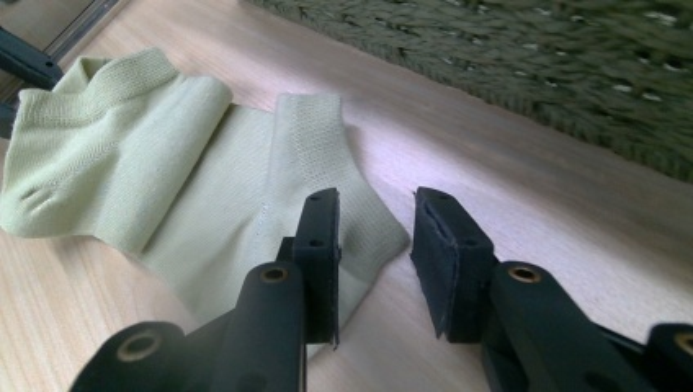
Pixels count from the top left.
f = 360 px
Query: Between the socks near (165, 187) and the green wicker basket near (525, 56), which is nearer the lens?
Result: the green wicker basket
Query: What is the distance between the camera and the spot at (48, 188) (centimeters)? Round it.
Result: 14 cm
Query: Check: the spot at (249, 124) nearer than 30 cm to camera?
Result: yes
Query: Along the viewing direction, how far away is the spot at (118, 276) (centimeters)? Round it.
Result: 14 cm
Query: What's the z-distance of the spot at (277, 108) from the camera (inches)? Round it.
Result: 5 in
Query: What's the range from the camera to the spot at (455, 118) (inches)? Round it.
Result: 5 in
